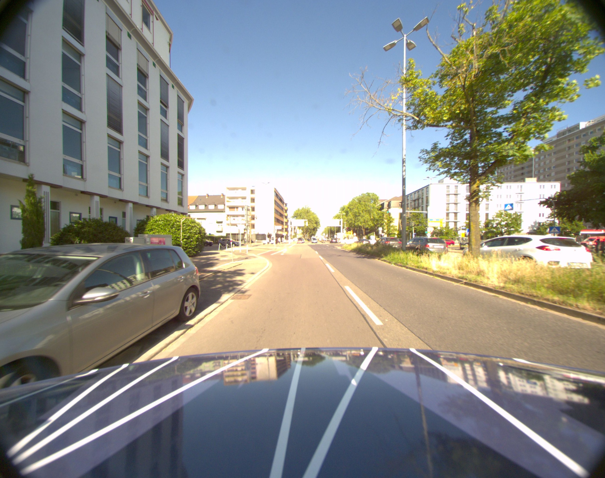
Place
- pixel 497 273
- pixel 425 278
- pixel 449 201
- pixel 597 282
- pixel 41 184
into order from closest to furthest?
pixel 597 282, pixel 497 273, pixel 425 278, pixel 41 184, pixel 449 201

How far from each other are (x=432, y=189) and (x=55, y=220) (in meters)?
76.2

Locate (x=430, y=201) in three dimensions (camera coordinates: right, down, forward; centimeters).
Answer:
(3905, -1218, 6513)

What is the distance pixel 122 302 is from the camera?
263 centimetres

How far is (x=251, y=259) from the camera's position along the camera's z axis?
1732 cm

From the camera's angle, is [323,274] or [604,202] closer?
[323,274]

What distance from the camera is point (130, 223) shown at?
14.6 m

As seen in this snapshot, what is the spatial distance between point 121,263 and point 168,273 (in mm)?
896

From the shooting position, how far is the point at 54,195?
1126cm

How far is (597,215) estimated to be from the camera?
25437 mm

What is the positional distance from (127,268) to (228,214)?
2685 inches

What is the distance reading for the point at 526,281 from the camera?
5.28 metres

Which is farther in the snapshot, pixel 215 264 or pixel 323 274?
pixel 215 264

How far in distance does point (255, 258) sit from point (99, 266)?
15.4m

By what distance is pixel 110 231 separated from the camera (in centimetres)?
920

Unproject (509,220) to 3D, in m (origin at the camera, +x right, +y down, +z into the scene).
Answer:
(55.21, -5.57, 56.98)

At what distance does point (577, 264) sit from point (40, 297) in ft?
43.5

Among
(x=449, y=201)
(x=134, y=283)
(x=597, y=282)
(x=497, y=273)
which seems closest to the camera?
(x=134, y=283)

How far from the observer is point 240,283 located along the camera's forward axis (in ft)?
27.4

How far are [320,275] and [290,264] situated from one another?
4.81 metres

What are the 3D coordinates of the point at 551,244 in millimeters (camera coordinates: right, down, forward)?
(8626, 113, 7400)

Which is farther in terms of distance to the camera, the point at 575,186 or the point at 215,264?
the point at 575,186

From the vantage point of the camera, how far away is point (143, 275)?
3.16m
